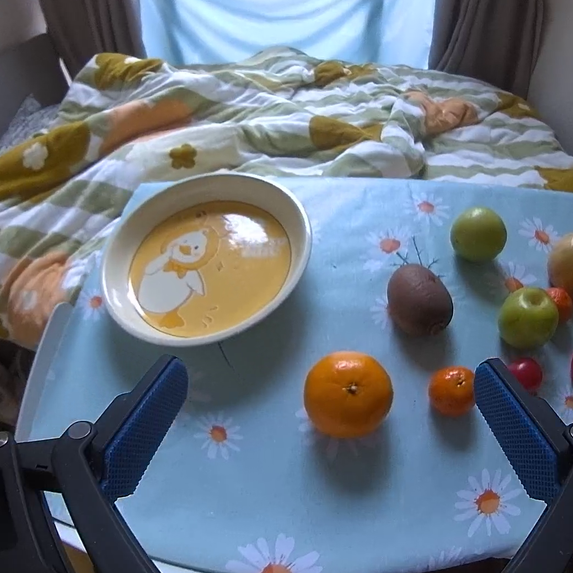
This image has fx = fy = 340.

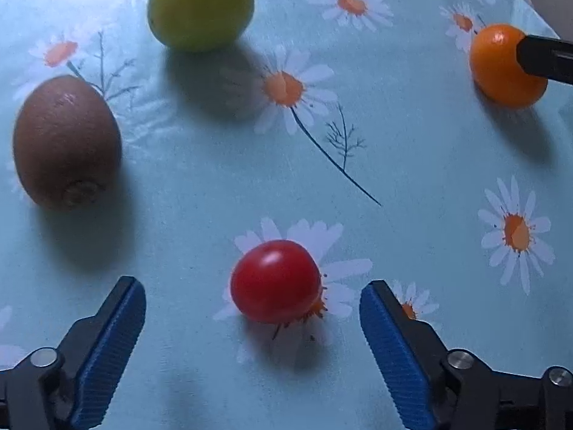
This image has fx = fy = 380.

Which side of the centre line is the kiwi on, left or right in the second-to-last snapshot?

right

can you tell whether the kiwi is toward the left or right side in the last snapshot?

left

